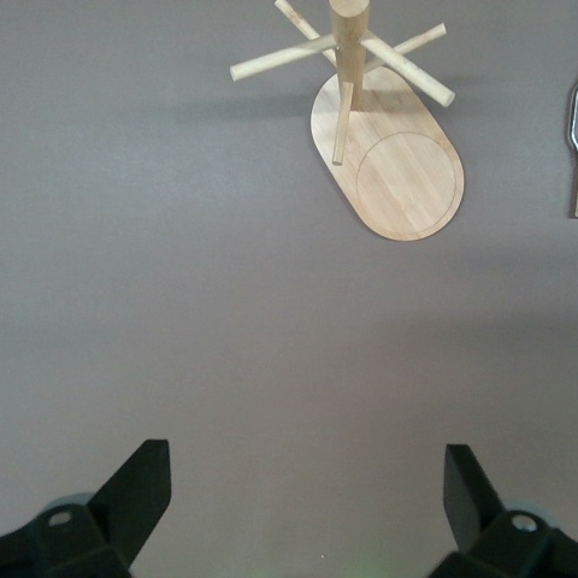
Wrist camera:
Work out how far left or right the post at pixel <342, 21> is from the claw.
0.5 inches to the right
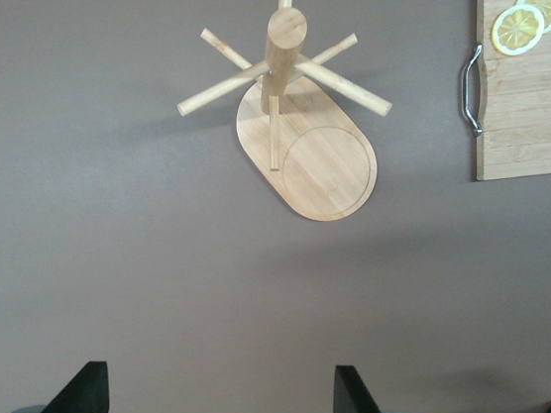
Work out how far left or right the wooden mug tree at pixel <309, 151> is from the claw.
3.8 inches to the right
